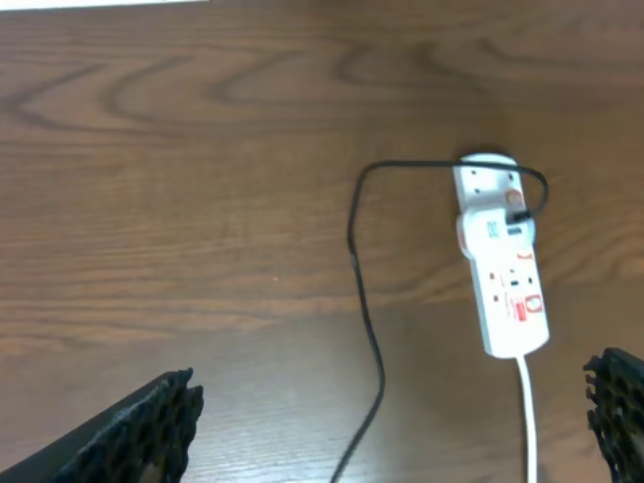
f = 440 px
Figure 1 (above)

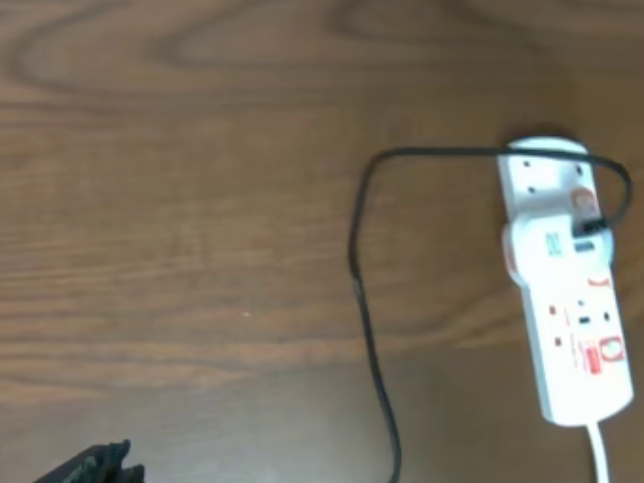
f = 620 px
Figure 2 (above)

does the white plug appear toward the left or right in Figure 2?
right
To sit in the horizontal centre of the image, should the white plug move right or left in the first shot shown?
left
